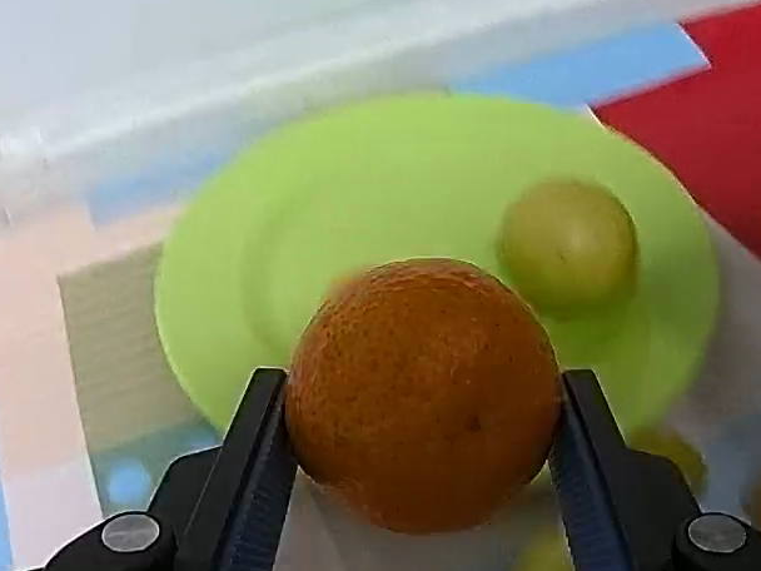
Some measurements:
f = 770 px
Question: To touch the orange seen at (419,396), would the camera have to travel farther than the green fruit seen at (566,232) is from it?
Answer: no

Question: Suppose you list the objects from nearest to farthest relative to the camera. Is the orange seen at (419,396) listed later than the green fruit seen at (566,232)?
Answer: no

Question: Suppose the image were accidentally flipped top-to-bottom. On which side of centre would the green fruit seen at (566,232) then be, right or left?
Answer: right

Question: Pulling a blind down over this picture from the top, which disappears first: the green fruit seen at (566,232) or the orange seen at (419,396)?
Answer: the green fruit

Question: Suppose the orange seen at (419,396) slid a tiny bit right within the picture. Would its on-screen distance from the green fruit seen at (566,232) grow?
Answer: no

